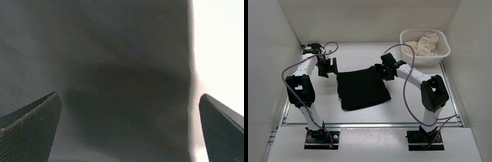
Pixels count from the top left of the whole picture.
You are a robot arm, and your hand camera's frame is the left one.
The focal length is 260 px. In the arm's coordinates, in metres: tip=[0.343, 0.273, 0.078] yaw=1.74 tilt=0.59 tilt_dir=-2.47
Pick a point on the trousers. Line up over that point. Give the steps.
Trousers: pixel (61, 27)
Where the gripper would land: (152, 69)
Offset right in the picture ~ -0.071 m
Offset up in the picture ~ 0.028 m
Picture right, in the arm's axes = (cos(yaw), sin(yaw)) = (cos(1.74), sin(1.74)) = (-0.168, 0.986)
Picture up, in the arm's axes = (-sin(yaw), cos(yaw)) = (-0.986, -0.168)
Move = offset right * picture right + offset up * picture up = -0.071 * (-0.168, 0.986) + 0.028 * (-0.986, -0.168) = (-0.016, -0.075) m
Target = tip + move = (0.343, 0.273) + (-0.016, -0.075) = (0.327, 0.198) m
Length of the move = sqrt((-0.016)**2 + (-0.075)**2) = 0.077 m
Lined up to begin with (within 0.02 m)? 0.077 >= 0.02, so no
